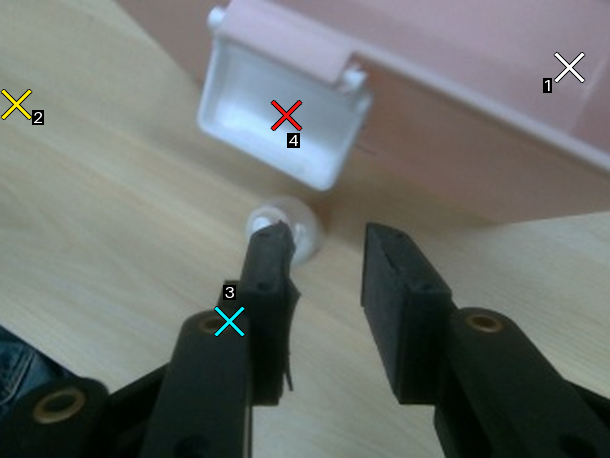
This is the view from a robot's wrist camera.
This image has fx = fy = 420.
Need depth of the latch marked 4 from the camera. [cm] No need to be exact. around 11 cm
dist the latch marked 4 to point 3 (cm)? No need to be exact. around 6 cm
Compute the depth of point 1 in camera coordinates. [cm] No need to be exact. around 20 cm
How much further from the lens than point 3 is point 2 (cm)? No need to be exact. around 15 cm
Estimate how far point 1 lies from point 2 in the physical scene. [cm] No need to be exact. around 29 cm
